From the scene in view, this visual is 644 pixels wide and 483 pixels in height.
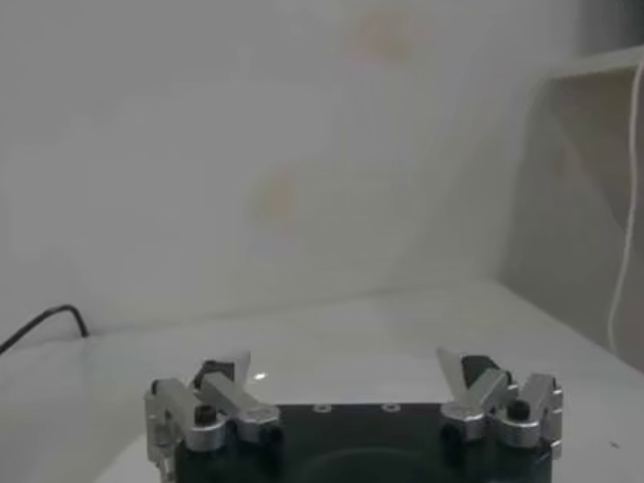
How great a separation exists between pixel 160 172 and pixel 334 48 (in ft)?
0.805

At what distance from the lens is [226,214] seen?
572 millimetres

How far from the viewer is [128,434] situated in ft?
1.227

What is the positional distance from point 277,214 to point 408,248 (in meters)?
0.174

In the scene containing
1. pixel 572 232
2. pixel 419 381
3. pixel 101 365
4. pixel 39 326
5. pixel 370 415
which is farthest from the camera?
pixel 572 232

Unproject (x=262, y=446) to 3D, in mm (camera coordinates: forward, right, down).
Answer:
(142, -18, 62)

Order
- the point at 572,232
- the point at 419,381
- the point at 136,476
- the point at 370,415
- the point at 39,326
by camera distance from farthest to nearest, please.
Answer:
the point at 572,232 → the point at 39,326 → the point at 419,381 → the point at 136,476 → the point at 370,415

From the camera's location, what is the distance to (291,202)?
579mm

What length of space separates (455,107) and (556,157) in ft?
0.502

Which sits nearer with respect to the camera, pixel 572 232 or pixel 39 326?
pixel 39 326

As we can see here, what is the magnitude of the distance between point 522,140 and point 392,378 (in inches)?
14.78

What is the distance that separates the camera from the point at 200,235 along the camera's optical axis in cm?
57.3

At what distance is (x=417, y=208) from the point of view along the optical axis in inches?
23.69

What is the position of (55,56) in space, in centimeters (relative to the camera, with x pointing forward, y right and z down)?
(51.4, -28.8, -19.9)

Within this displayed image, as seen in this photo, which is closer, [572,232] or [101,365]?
[101,365]

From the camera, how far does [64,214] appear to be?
1.797ft

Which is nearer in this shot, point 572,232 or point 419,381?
point 419,381

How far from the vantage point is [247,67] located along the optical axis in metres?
0.537

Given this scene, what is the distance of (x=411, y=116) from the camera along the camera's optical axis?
1.884 feet

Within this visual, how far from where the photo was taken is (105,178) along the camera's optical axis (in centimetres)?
54.5

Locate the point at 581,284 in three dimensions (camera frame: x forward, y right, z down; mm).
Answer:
(653, 360, 60)

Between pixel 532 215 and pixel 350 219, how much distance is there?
24.3 cm

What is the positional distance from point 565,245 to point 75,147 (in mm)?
625
